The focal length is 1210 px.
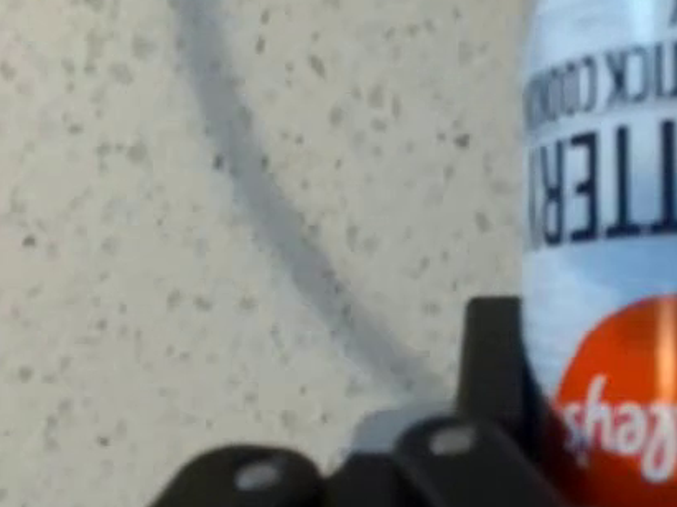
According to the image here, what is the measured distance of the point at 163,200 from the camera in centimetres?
22.1

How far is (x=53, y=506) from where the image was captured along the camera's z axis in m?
0.23

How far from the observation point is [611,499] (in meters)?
0.13

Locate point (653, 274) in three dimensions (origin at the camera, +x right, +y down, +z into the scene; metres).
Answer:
(0.034, 0.002, 0.126)

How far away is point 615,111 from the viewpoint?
0.13m

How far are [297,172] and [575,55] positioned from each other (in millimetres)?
90

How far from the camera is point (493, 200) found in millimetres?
214

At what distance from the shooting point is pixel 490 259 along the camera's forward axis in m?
0.22

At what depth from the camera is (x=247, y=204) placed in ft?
0.72

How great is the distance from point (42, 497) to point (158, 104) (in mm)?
77

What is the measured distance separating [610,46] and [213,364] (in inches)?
4.60

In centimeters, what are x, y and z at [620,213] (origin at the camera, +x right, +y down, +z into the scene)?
(3.1, -0.4, 12.8)

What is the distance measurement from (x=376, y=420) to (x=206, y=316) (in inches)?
1.42

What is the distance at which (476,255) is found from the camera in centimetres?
21.7

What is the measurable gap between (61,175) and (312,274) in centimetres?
4.7

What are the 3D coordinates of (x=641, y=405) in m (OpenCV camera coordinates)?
(0.032, 0.016, 0.125)

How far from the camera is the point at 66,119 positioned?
22.0cm

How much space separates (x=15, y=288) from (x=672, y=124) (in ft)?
0.46
